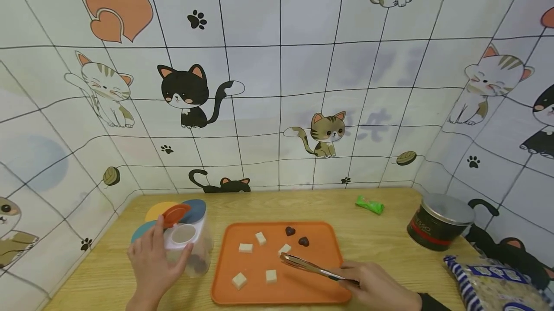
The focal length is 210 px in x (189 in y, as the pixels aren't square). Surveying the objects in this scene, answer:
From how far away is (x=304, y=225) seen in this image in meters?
0.576

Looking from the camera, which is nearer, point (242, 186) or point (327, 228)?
point (327, 228)

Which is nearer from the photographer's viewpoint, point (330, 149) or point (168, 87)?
point (168, 87)

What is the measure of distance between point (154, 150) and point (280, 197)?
420 mm

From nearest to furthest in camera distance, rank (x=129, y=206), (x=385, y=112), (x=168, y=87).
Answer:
(x=168, y=87) → (x=385, y=112) → (x=129, y=206)

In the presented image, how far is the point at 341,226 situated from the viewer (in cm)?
59.4

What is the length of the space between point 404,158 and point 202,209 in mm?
630

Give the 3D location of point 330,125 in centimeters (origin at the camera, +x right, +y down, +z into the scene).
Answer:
(16.4, -9.9, 59.8)

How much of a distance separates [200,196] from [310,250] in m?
0.423

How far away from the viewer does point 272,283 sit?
446mm

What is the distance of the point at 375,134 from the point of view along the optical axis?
2.072 feet

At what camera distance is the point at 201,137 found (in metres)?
0.556

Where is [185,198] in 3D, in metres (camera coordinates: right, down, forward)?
(-0.314, 0.166, 0.733)

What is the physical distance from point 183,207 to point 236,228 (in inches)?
8.22

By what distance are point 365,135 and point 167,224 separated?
583 millimetres

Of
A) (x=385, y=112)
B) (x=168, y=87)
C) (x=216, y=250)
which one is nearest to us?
(x=168, y=87)

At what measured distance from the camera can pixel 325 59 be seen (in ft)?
1.545

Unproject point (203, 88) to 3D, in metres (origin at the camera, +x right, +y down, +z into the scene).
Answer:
(-0.162, -0.176, 0.477)

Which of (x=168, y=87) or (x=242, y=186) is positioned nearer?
(x=168, y=87)

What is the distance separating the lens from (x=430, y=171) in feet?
2.124

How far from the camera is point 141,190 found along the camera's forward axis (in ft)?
2.299

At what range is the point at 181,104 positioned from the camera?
486mm

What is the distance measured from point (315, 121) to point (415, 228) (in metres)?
0.410
